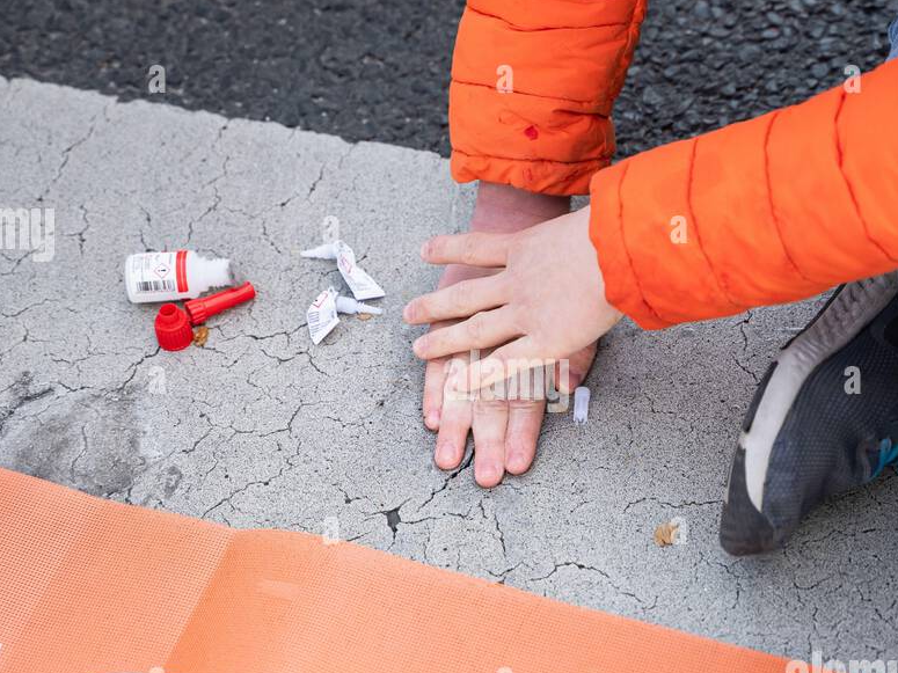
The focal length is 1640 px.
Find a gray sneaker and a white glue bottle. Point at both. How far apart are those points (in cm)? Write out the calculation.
Gray sneaker: pixel (829, 416), depth ≈ 99.6 cm
White glue bottle: pixel (173, 275), depth ≈ 114.5 cm
Difference in the image plane ≈ 44.1 cm
Depth difference = 114.5 - 99.6 = 14.9 cm
Total distance = √(difference in the image plane² + depth difference²) = √(44.1² + 14.9²) = 46.5 cm
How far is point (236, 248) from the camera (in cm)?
118.8
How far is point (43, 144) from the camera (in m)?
1.247
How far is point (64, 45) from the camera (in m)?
1.310
